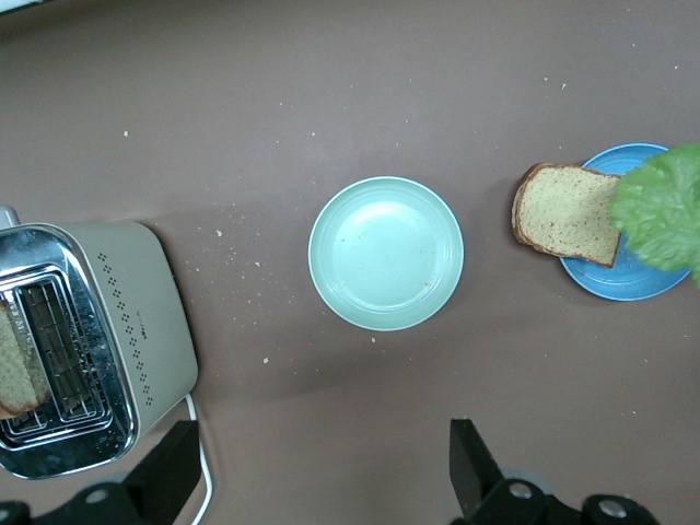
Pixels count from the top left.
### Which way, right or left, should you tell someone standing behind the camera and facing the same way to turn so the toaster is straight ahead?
left

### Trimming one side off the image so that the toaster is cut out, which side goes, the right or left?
left

